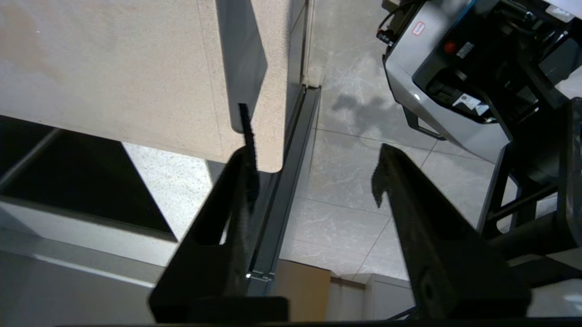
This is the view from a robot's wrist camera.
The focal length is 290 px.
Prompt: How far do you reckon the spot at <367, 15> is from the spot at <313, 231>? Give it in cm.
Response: About 142.5 cm.

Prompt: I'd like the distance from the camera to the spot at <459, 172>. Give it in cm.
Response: About 132.7 cm.

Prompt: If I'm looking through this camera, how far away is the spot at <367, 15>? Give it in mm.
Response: About 962 mm.

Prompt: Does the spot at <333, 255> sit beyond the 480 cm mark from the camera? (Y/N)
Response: N.

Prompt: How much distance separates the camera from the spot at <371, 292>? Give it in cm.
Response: About 221.9 cm.

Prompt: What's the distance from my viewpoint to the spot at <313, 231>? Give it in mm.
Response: About 2018 mm.

